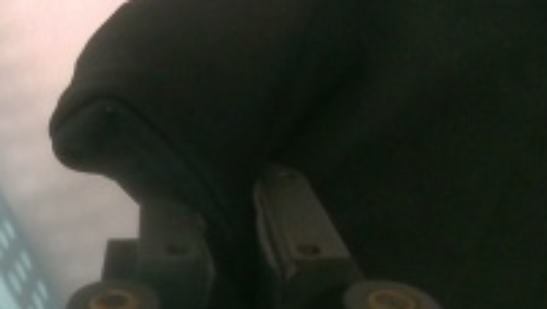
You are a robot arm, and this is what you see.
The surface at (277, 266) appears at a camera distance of 3 inches.
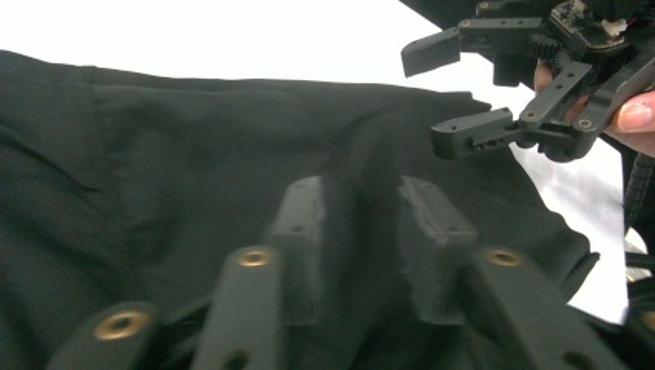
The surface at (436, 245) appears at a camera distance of 3 inches.
